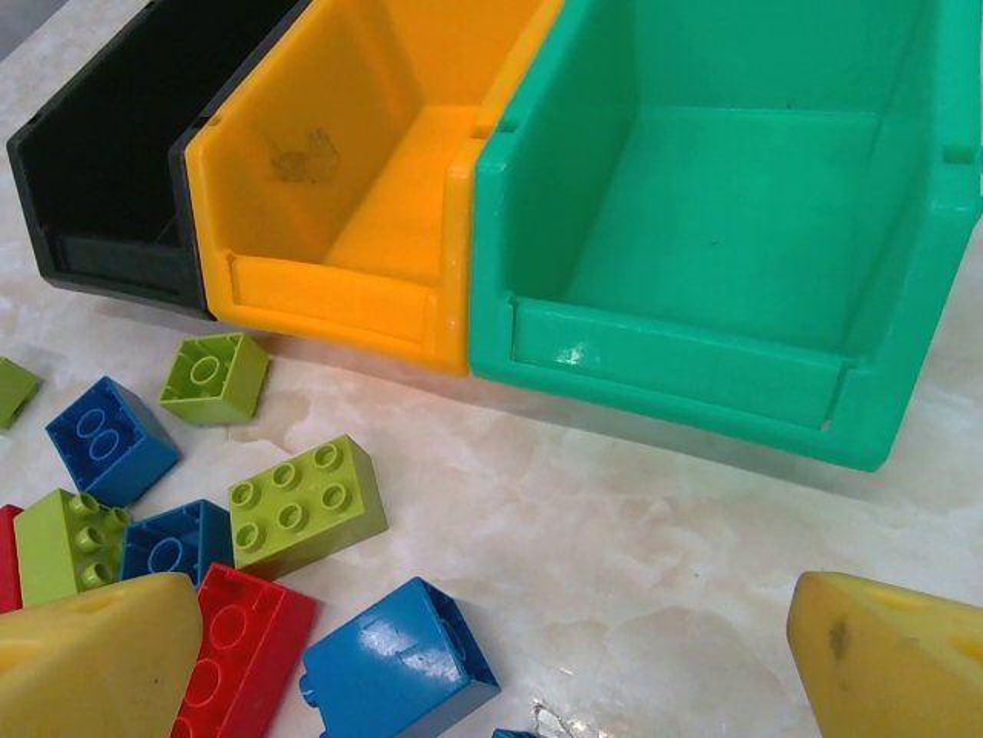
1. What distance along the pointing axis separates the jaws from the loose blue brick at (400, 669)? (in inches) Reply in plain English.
Ignoring sideways offset, the loose blue brick at (400, 669) is ahead of the fingertips along the gripper's axis by 1.5 inches.
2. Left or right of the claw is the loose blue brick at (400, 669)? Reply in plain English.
The lateral correction needed for the loose blue brick at (400, 669) is to the left.
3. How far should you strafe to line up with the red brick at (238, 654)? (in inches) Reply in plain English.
The lateral offset of the red brick at (238, 654) from the gripper fingertips is 3.0 inches left.
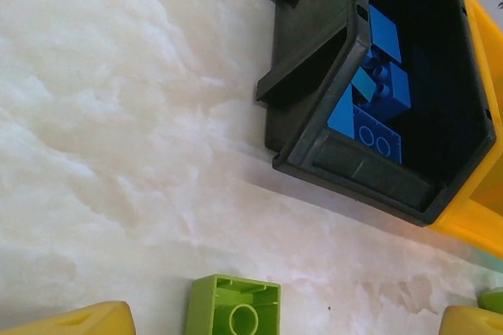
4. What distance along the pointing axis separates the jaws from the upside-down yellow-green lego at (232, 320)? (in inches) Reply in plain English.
Ignoring sideways offset, the upside-down yellow-green lego at (232, 320) is ahead of the fingertips along the gripper's axis by 1.7 inches.
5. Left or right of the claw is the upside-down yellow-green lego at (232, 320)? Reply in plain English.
The lateral correction needed for the upside-down yellow-green lego at (232, 320) is to the left.
